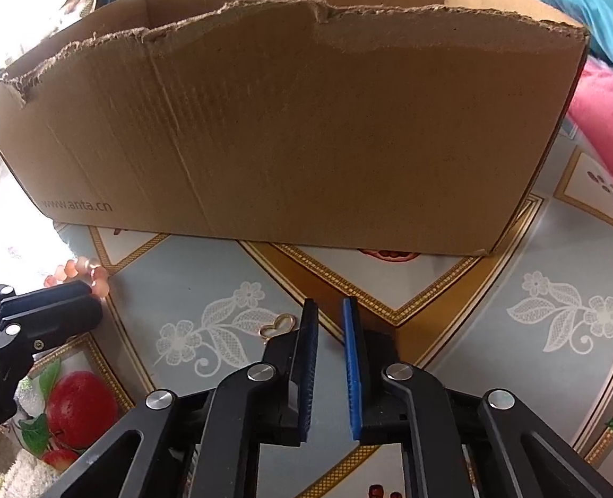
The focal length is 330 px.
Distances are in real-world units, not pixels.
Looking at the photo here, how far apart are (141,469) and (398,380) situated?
0.06 meters

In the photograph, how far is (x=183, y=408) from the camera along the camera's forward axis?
0.07m

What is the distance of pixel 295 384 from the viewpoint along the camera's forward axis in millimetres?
79

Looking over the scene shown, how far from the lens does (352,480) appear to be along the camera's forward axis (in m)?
0.09

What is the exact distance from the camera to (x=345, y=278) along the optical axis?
147mm

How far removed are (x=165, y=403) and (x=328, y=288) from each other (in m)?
0.09

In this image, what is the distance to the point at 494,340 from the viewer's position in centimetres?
11.8

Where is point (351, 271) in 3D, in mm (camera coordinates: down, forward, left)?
(11, 149, -20)

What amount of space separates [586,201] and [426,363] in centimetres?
14.4

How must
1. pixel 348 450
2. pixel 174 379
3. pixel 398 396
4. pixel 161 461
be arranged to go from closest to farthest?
pixel 161 461 → pixel 398 396 → pixel 348 450 → pixel 174 379

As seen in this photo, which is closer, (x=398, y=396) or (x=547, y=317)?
(x=398, y=396)

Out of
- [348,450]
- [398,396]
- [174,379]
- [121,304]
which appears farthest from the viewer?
[121,304]

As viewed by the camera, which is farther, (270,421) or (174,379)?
(174,379)

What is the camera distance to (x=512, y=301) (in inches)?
4.93

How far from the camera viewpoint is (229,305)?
144 mm

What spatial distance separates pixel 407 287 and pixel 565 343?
0.266 ft

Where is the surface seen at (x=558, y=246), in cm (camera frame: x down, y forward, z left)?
(0.1, 13.2, -12.9)

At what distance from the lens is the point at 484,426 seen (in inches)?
2.31

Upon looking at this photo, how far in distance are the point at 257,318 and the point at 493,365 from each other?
0.336ft

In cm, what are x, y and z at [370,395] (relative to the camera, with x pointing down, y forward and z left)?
(3.7, 7.5, -1.5)

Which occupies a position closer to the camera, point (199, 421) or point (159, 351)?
point (199, 421)

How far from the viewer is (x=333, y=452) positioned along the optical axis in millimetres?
102

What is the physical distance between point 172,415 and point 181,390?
0.06 metres
